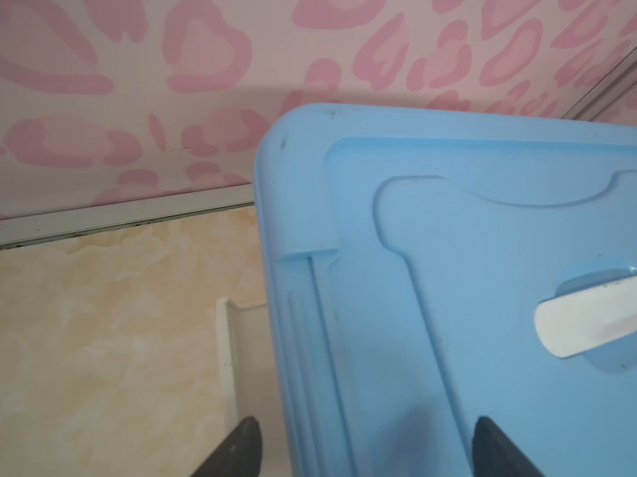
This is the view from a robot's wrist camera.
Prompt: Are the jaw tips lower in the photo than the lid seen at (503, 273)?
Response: Yes.

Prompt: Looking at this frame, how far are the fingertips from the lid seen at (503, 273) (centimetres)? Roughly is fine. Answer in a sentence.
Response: The separation between the fingertips and the lid seen at (503, 273) measures 9 cm.

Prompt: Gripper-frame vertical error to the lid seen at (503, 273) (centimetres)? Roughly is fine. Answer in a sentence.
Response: The up/down offset of the lid seen at (503, 273) from the tool axis, in the gripper's frame, is 2 cm up.

